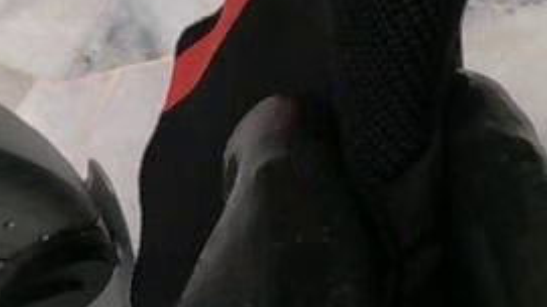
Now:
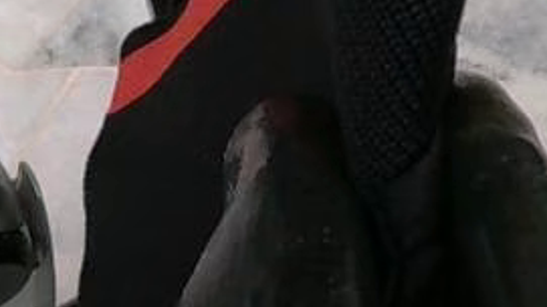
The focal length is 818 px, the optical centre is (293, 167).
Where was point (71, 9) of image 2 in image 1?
[100, 12]
